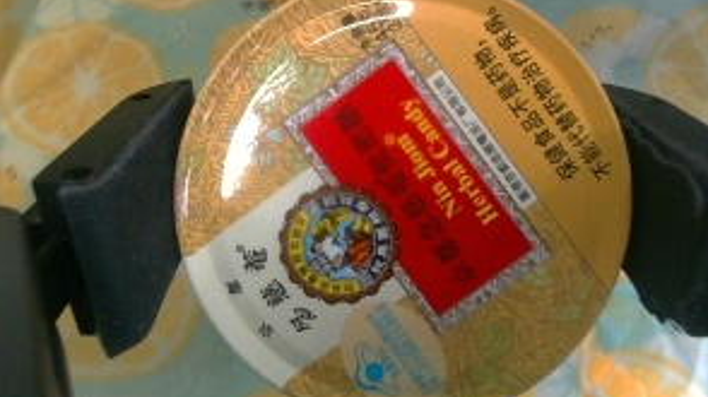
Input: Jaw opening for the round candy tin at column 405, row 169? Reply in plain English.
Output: The physical width of the round candy tin at column 405, row 169 comes out to 0.064 metres.
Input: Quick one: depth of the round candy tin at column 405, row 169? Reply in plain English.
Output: The camera sees the round candy tin at column 405, row 169 at a depth of 0.073 metres.
